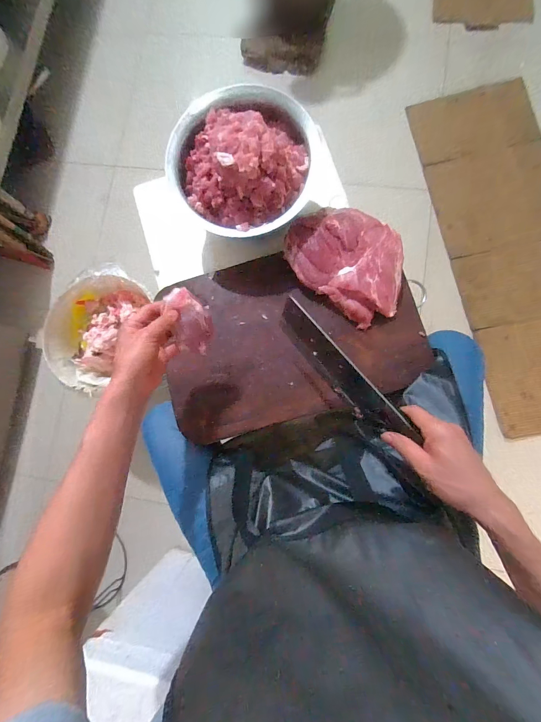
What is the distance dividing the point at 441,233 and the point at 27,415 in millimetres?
1597

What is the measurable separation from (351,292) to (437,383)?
219 millimetres

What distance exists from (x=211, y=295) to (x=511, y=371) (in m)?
1.009

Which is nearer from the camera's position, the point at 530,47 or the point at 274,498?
the point at 274,498

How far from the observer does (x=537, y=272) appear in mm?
999

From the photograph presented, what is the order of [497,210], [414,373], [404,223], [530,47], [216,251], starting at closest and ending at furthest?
[414,373], [216,251], [497,210], [404,223], [530,47]

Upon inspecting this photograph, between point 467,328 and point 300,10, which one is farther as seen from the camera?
point 300,10

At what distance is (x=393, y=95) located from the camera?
3.891ft

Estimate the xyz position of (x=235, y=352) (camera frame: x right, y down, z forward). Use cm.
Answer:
(-6.8, -1.7, 61.2)

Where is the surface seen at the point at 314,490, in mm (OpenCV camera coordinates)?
(70, 207, 497)

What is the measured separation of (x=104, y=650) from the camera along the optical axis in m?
0.597

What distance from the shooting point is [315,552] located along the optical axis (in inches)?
13.79

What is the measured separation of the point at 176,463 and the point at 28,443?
0.861 m

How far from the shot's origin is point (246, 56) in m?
1.199

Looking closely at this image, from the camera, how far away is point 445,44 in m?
1.171

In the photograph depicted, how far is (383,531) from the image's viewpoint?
0.337 meters

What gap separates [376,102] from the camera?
3.952 feet

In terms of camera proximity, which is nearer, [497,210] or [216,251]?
[216,251]

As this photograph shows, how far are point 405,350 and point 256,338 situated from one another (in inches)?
11.00

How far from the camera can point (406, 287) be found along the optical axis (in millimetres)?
580

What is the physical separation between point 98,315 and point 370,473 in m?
0.732

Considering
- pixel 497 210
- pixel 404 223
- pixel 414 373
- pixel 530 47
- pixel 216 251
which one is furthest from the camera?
pixel 530 47

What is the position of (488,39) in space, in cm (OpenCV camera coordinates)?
(84.9, -125.5, 121.3)
